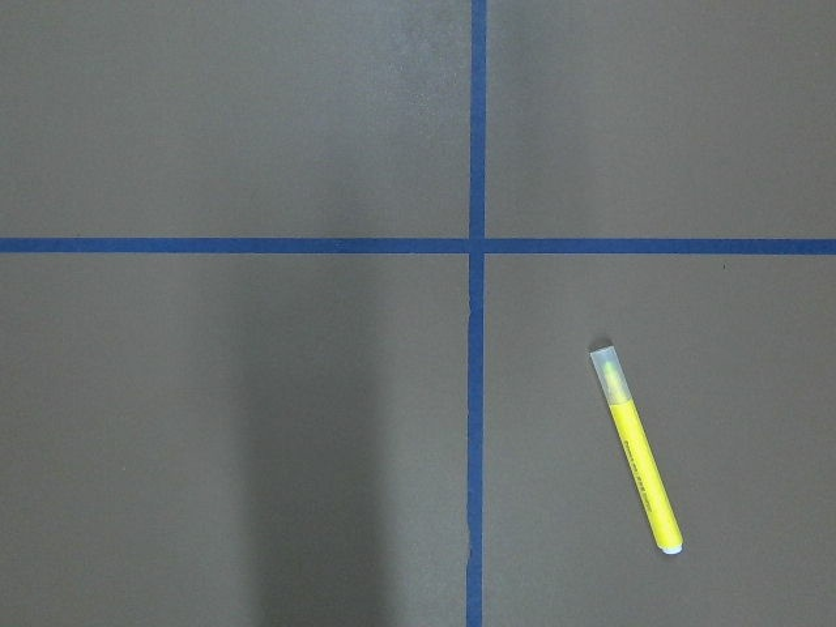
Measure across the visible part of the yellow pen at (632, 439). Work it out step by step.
Physical size ≈ 13.4 cm
Edges: (600, 348), (674, 553)
Apparent size = √((674 - 600)² + (553 - 348)²) = 218 px
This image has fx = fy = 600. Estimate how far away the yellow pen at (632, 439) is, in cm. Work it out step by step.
Depth = focal length × physical size / apparent size = 600 × 13.4 / 218 = 36.9 cm
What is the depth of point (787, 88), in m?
0.392
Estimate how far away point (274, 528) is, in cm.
39.6
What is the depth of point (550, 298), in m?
0.393
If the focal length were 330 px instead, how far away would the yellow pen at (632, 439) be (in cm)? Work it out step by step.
Depth = focal length × physical size / apparent size = 330 × 13.4 / 218 = 20.3 cm
